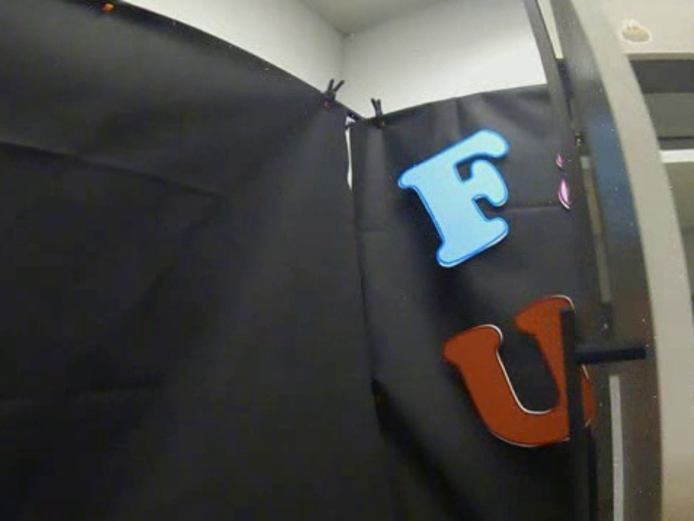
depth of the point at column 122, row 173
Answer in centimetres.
64.4 cm.
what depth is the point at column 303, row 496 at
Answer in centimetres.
80.7 cm.
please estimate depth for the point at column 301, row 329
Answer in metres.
0.931 m.
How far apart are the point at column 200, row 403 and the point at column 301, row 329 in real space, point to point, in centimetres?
29.3 cm.
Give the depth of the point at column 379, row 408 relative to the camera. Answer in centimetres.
105.1 cm.
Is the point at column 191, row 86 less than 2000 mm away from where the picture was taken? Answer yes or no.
Yes.
